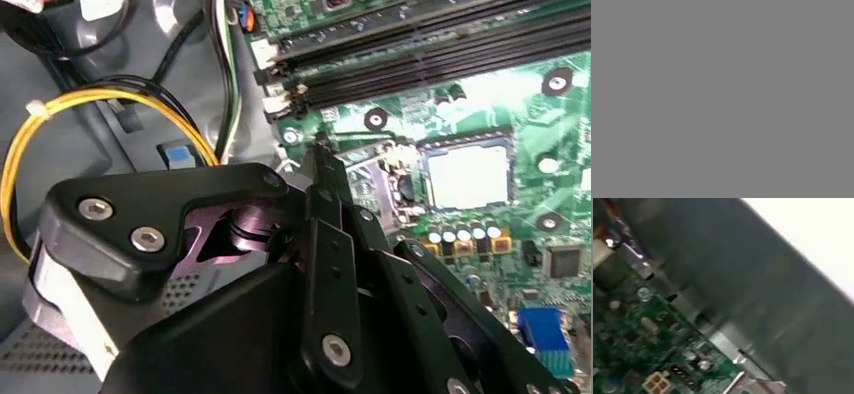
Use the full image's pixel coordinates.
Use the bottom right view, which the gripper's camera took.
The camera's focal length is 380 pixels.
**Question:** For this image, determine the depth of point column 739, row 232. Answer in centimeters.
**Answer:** 8.2 centimeters

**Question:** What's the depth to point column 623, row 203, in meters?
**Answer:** 0.153 meters

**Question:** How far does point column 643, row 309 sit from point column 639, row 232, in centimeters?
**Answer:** 4.9 centimeters

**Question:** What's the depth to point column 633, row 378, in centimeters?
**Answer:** 19.6 centimeters

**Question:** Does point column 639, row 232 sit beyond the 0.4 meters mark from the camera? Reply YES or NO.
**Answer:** NO

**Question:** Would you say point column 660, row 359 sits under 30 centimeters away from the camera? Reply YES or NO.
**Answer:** YES

